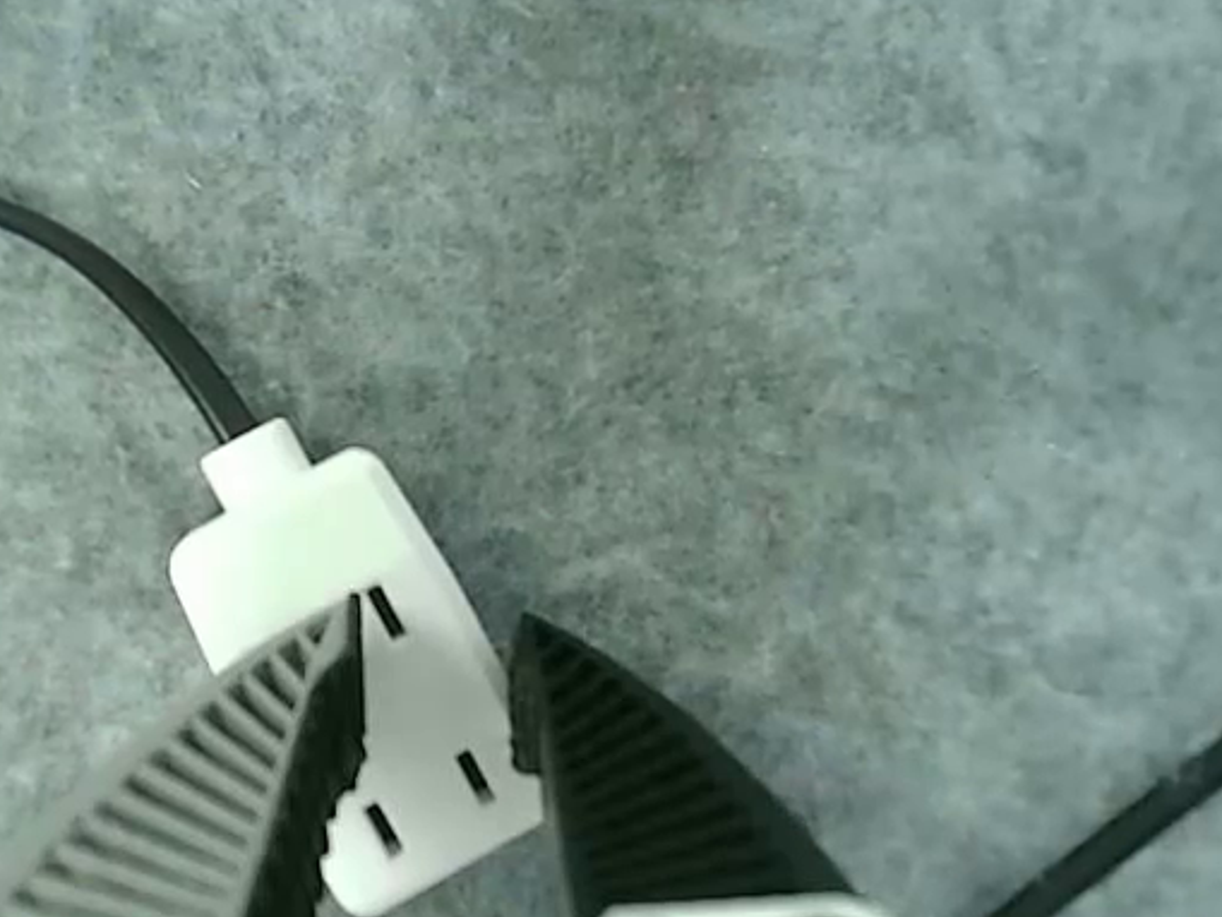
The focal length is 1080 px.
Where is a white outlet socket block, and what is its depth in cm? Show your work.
Pixel: (303, 534)
Opposite edges: (235, 439), (463, 865)
Span in pixels = √((463 - 235)² + (865 - 439)²) = 483 px
Actual span ≈ 5.7 cm
Distance from the camera = focal length · actual span / span in pixels = 1080 · 5.7 / 483 = 12.7 cm
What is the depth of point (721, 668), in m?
0.149
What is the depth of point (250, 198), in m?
0.137
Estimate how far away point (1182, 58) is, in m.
0.157
